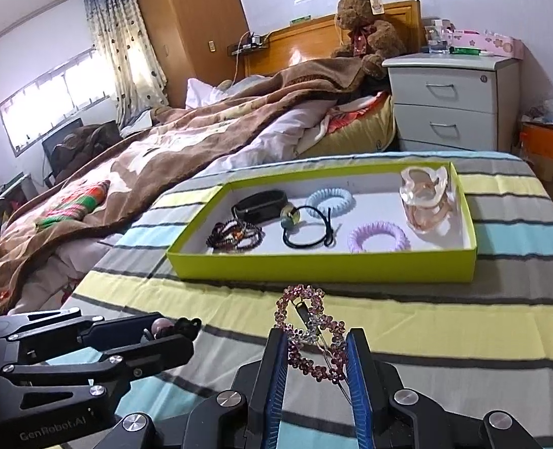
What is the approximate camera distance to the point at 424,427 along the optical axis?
0.057 m

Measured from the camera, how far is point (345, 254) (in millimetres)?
221

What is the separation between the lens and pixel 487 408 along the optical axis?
121 millimetres

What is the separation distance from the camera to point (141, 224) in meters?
0.478

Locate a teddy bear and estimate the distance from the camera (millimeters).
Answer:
[367,31], 1076 millimeters

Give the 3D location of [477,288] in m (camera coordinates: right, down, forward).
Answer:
(0.147, 0.044, 0.192)

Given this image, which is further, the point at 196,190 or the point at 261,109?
the point at 261,109

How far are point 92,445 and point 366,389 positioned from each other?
0.754 ft

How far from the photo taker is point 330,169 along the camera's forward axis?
0.354 metres

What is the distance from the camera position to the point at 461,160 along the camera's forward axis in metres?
0.358

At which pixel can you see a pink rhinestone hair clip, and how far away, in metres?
(308, 326), 0.128 metres

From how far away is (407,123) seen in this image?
3.335 feet

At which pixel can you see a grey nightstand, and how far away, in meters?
[453, 102], 0.834 meters

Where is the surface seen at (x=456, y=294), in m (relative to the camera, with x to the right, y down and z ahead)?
(0.129, 0.048, 0.195)

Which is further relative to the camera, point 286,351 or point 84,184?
point 84,184

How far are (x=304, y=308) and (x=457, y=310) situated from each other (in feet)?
0.407

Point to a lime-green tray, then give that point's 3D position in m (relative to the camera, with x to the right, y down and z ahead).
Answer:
(316,270), at (0.031, 0.036, 0.241)

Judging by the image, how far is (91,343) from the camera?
160 mm

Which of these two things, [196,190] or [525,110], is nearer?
[196,190]

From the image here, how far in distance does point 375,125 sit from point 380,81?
0.214 meters

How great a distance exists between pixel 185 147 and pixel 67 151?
1.697 m

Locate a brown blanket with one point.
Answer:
(194,148)
